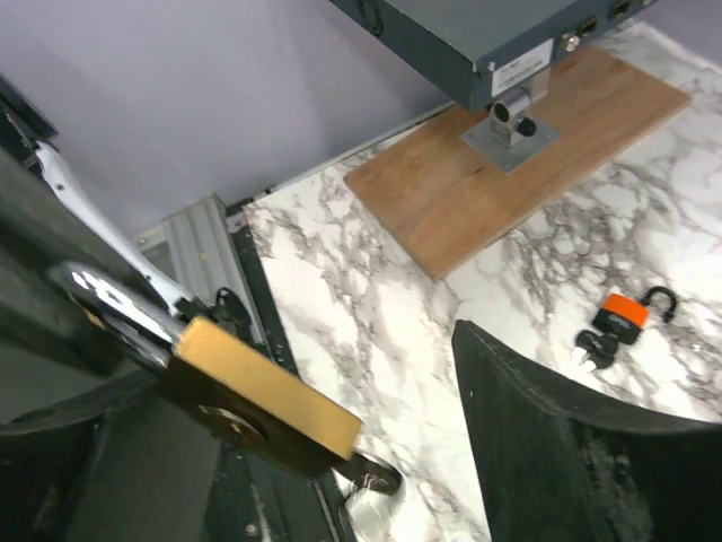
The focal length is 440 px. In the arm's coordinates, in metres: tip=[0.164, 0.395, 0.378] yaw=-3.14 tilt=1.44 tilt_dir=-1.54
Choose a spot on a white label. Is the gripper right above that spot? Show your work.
White label: at (537, 59)
Where the gripper would land: (426, 478)
Offset right in the picture ≈ 0.116 m
Offset up in the picture ≈ 0.219 m
Picture right, in the arm's axes = (cos(yaw), sin(yaw)) = (cos(-3.14), sin(-3.14)) = (-1.000, -0.002)
Picture up, in the arm's axes = (-sin(yaw), cos(yaw)) = (0.002, -1.000)
Move = offset right · picture right + offset up · picture up = 0.116 · (-1.000, -0.002) + 0.219 · (0.002, -1.000) = (-0.116, -0.219) m
Goal = tip + move = (0.164, 0.395) + (-0.116, -0.219) = (0.048, 0.176) m
Distance to move = √((-0.116)² + (-0.219)²) = 0.248 m
Lined up (within 0.02 m)? 0.248 ≥ 0.02, so no
